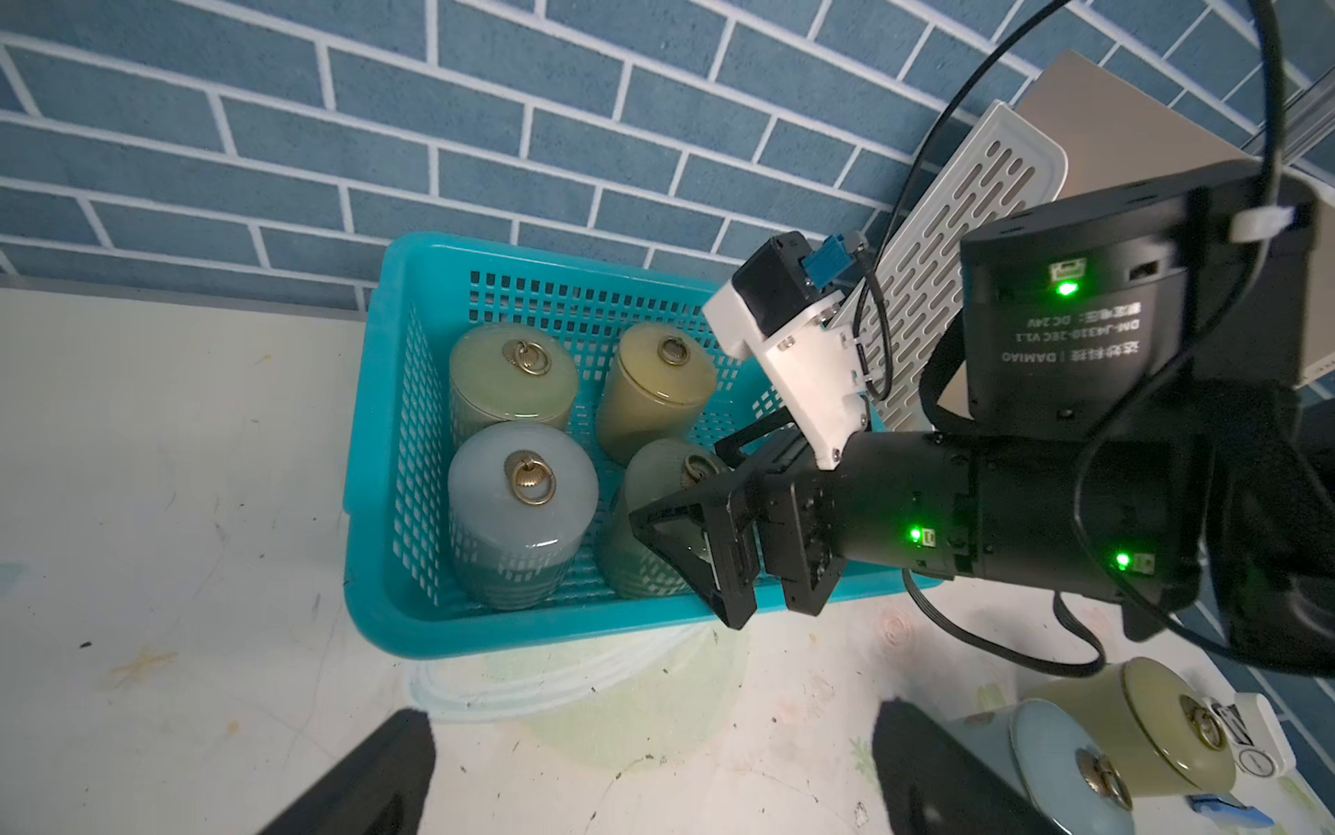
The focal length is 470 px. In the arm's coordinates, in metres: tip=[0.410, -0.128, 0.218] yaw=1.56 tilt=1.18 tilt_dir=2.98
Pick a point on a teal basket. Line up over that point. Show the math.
Teal basket: at (456, 285)
Where the gripper would land: (517, 801)
Offset right in the picture: about -0.102 m
Offset up in the picture: about 0.273 m
Picture right, in the arm's axes = (cos(yaw), sin(yaw)) = (cos(1.56), sin(1.56)) = (0.011, 1.000)
Picture up, in the arm's axes = (-sin(yaw), cos(yaw)) = (-1.000, 0.011)
Move = offset right * picture right + offset up * picture up = -0.102 * (0.011, 1.000) + 0.273 * (-1.000, 0.011) = (-0.274, -0.099) m
New position = tip + move = (0.410, -0.128) + (-0.274, -0.099) = (0.136, -0.227) m
Length of the move = sqrt((-0.274)^2 + (-0.099)^2) = 0.291 m
Lined up already (within 0.02 m)? 0.291 >= 0.02, so no
